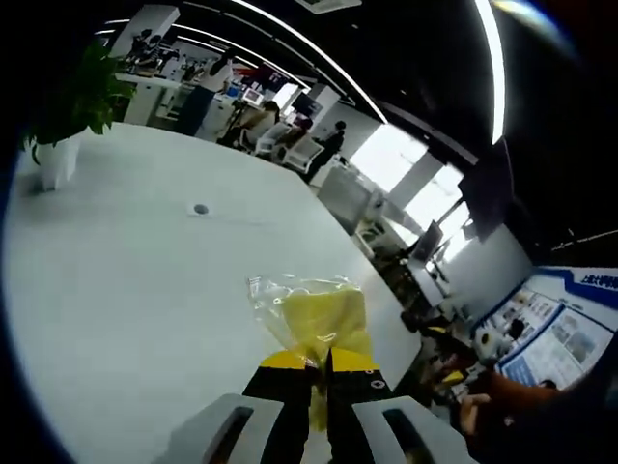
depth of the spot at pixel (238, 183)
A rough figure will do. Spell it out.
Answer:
Sixty-four centimetres
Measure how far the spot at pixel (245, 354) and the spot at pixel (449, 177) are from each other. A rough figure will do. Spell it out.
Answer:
Four hundred eighty-one centimetres
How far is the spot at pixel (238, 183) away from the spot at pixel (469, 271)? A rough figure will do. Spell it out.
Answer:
Four hundred twenty-three centimetres
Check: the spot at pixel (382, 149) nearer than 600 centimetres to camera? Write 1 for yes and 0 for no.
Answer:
1
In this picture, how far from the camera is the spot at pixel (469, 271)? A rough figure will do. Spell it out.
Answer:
Three hundred twenty-six centimetres
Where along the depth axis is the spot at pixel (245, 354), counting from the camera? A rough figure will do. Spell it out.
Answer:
Twenty-eight centimetres
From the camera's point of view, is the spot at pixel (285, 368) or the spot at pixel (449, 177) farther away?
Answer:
The spot at pixel (449, 177)
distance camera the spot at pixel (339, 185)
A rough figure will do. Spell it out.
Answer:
One hundred forty-six centimetres
